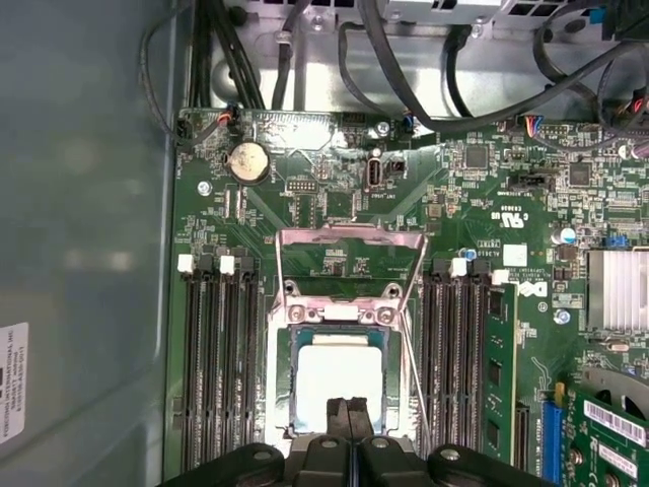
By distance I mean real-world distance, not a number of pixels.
Between the spot at pixel [171, 63] and the spot at pixel [645, 256], how far is it? A rough figure will do. Answer in a sentence. The spot at pixel [645, 256] and the spot at pixel [171, 63] are 272 millimeters apart.
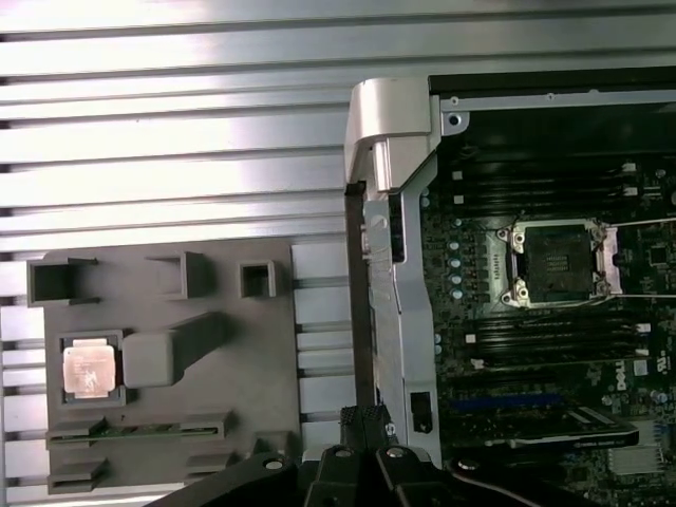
Between the spot at pixel [567, 168] and the spot at pixel [552, 391], how far is it? A rough figure will do. Answer in a sentence. The spot at pixel [552, 391] and the spot at pixel [567, 168] are 193 millimeters apart.
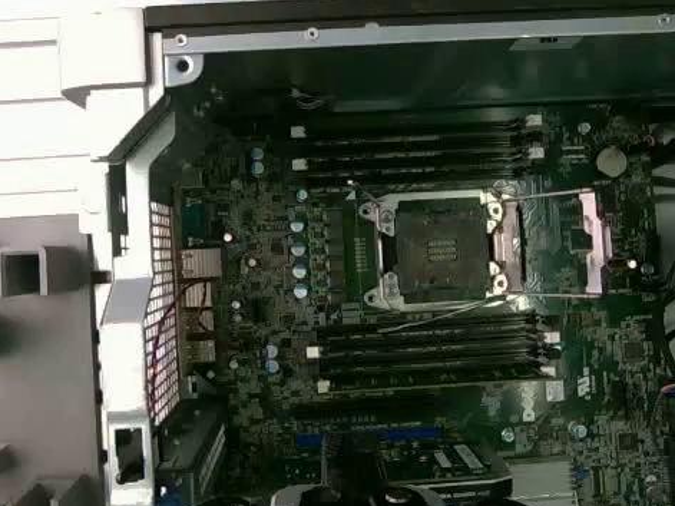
Between the spot at pixel [539, 347] and the spot at pixel [523, 19], how far is it? A rough figure will do. Answer in a sentence. The spot at pixel [523, 19] and the spot at pixel [539, 347] are 216 millimeters apart.
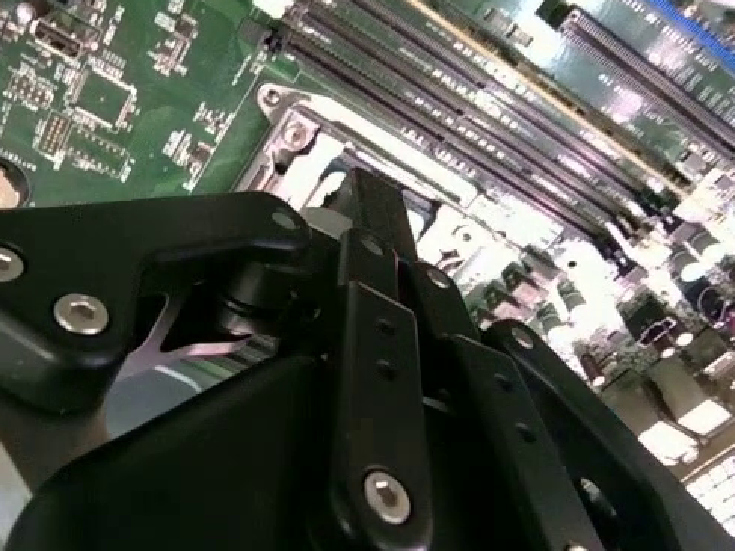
Between the spot at pixel [699, 334] and the spot at pixel [403, 272], how far is it? A rough figure will do. Answer in a sentence. The spot at pixel [403, 272] and the spot at pixel [699, 334] are 177 millimeters apart.
